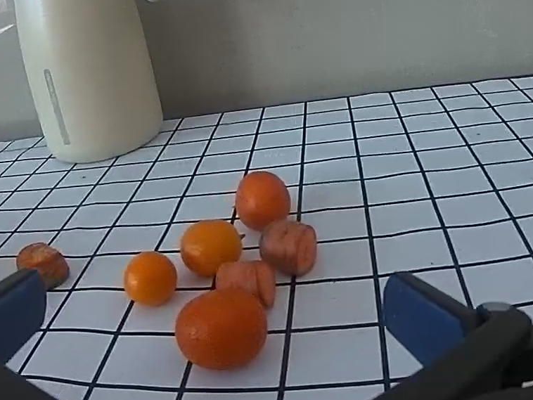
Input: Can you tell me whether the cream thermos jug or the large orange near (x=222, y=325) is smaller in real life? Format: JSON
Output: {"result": "large orange"}
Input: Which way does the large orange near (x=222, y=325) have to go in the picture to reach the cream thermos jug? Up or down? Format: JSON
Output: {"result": "up"}
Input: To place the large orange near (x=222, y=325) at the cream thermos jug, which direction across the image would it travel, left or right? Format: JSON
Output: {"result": "left"}
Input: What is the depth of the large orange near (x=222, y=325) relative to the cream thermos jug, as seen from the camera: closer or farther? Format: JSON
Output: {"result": "closer"}
